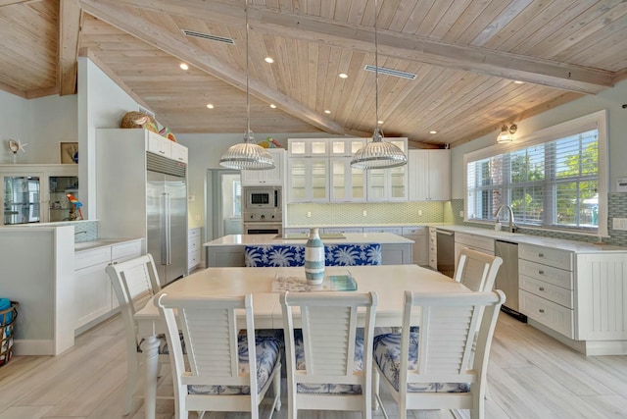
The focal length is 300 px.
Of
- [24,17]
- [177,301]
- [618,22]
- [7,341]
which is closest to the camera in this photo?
[177,301]

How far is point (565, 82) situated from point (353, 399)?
317cm

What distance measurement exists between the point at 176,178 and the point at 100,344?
2.75m

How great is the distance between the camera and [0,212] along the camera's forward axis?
13.3 ft

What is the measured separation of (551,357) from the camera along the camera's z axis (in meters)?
2.44

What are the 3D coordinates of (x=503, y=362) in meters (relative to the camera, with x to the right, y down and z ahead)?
(1.49, 1.20, 2.37)

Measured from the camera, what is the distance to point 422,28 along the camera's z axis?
2.43m

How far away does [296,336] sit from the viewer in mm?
2043

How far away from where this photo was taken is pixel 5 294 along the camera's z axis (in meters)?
2.55

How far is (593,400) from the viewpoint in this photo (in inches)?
74.3

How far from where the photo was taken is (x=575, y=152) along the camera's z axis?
309cm

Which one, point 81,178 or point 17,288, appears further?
point 81,178

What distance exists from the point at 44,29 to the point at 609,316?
627 cm

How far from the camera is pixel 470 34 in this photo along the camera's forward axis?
2402mm

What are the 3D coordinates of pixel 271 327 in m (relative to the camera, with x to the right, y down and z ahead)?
(-0.20, 0.56, 1.44)

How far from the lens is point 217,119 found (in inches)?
226

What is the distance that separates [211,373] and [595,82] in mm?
3653

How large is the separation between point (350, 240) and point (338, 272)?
965 millimetres

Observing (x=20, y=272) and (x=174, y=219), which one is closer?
(x=20, y=272)

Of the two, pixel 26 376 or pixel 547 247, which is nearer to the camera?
pixel 26 376

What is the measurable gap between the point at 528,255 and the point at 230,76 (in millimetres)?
4187

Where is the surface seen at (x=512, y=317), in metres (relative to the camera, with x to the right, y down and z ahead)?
(2.19, 1.18, 3.32)

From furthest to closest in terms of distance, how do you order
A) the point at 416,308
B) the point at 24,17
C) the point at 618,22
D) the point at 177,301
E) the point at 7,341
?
the point at 24,17 > the point at 7,341 > the point at 618,22 > the point at 416,308 > the point at 177,301
